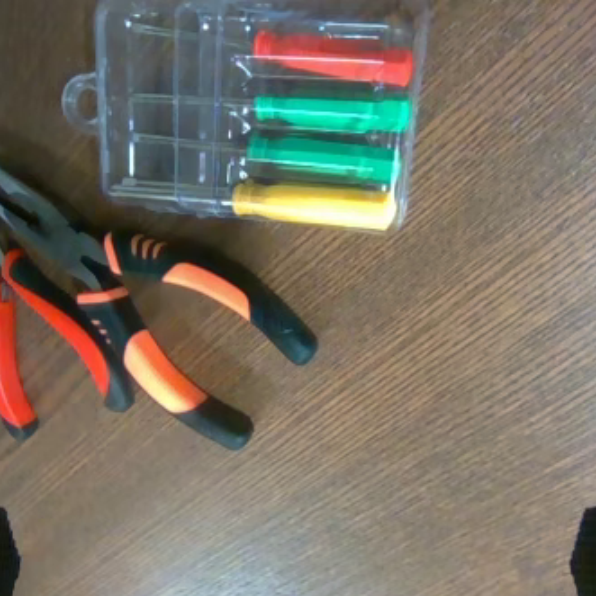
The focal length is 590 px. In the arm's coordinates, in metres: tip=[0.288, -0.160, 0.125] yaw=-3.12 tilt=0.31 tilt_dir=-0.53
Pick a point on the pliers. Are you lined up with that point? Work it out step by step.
Pliers: at (94, 260)
Where the gripper would land: (387, 323)
Offset right in the image ≈ -0.115 m
Offset up in the image ≈ 0.020 m
Image right, in the arm's axes = (cos(yaw), sin(yaw)) = (cos(-3.12), sin(-3.12)) = (-1.000, -0.022)
Image up, in the arm's axes = (-sin(yaw), cos(yaw)) = (0.022, -1.000)
Move = offset right · image right + offset up · image up = -0.115 · (-1.000, -0.022) + 0.020 · (0.022, -1.000) = (0.115, -0.017) m
Goal = tip + move = (0.288, -0.160) + (0.115, -0.017) = (0.403, -0.177) m
Length of the move = √(0.115² + (-0.017)²) = 0.116 m
Lined up (within 0.02 m)? 0.116 ≥ 0.02, so no
